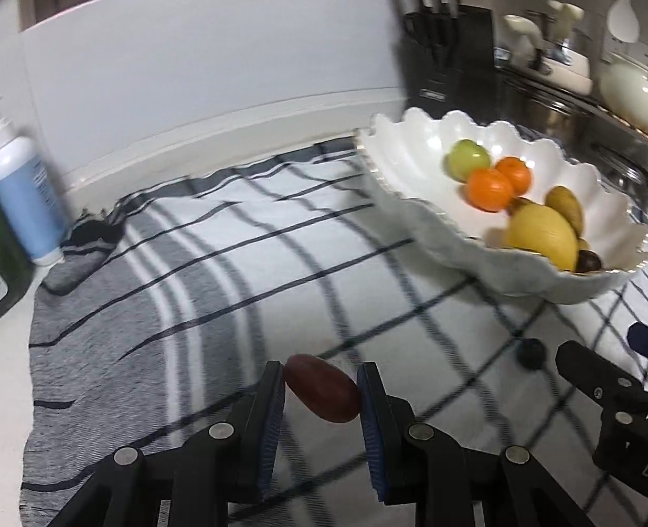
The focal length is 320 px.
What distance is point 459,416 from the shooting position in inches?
5.85

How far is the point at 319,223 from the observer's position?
10.90 inches

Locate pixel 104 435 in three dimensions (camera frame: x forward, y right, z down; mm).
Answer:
(131, -124, 94)

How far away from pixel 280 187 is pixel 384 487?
300 mm

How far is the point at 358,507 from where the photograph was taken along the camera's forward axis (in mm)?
116

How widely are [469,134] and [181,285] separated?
349 mm

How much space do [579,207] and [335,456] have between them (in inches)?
10.68

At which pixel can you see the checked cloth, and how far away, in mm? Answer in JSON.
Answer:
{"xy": [220, 269], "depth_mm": 236}

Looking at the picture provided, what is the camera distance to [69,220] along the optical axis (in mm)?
282

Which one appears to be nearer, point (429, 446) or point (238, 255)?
point (429, 446)

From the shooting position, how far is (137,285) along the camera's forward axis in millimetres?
223

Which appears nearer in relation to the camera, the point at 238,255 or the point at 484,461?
the point at 484,461

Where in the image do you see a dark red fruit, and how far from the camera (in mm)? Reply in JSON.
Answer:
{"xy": [322, 396], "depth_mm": 105}

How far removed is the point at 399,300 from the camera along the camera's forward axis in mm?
212

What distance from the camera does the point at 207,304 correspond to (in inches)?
8.25

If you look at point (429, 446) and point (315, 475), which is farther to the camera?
point (315, 475)

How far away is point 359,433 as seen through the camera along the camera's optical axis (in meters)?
0.144

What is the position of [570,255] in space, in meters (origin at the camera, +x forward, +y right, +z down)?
(0.182, 0.176, -0.009)

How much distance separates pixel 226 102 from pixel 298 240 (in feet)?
0.740
